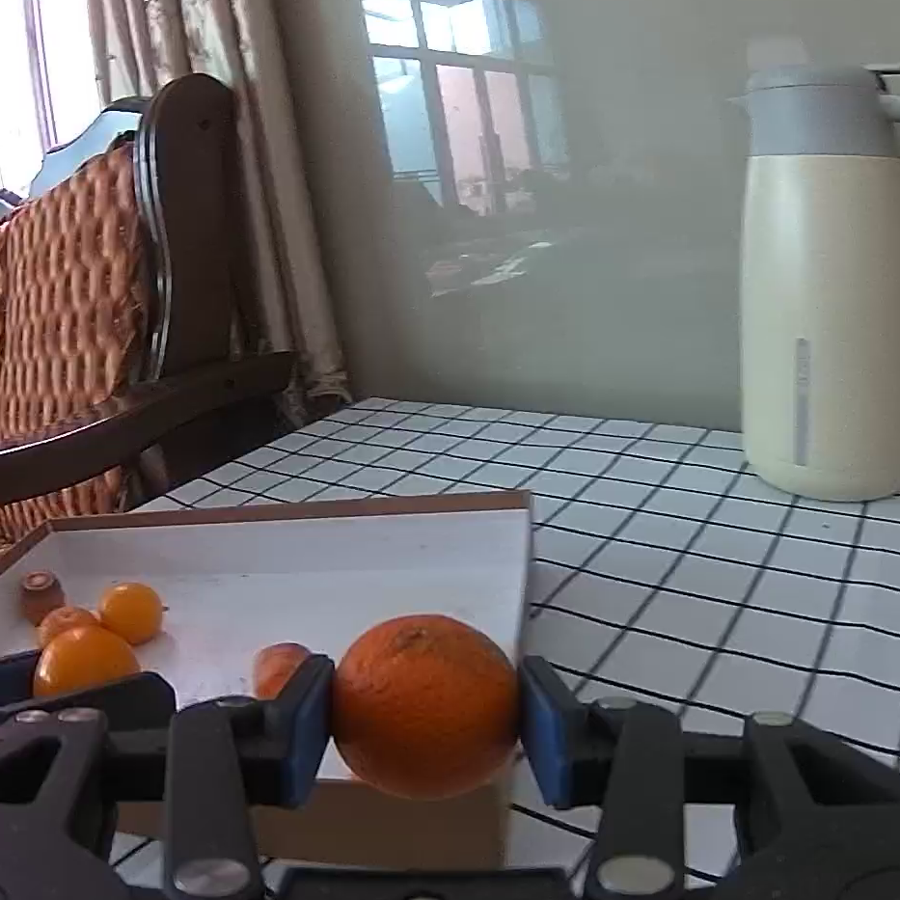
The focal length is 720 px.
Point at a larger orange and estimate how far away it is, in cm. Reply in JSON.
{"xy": [424, 693], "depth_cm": 12.0}
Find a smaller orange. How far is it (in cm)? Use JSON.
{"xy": [130, 611], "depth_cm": 36.5}
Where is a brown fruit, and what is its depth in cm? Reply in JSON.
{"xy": [269, 663], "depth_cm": 30.1}
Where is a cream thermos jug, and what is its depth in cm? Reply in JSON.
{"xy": [837, 314], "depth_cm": 35.9}
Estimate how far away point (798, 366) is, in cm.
38.3
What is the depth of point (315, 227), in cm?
77.3
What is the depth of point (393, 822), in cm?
21.0
